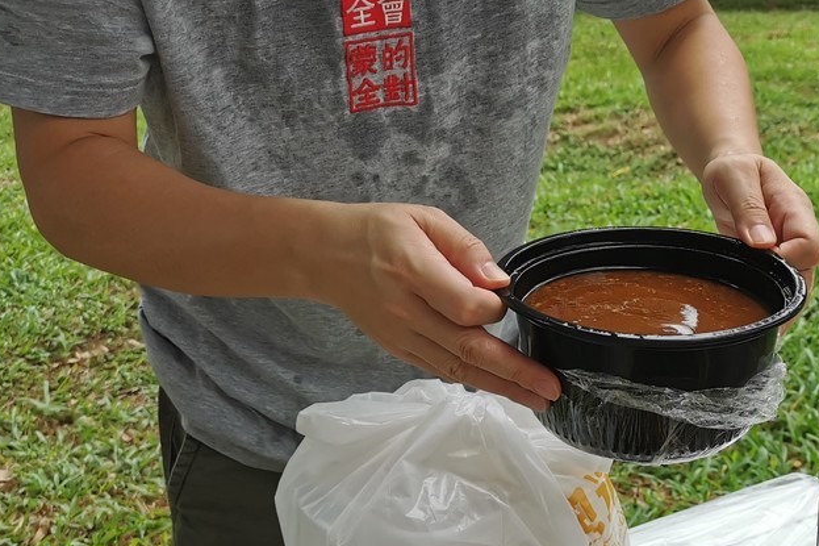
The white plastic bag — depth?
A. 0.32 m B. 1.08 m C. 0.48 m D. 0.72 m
B
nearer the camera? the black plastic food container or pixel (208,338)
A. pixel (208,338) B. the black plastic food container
B
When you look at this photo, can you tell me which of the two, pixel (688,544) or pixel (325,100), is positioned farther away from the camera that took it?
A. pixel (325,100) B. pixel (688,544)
B
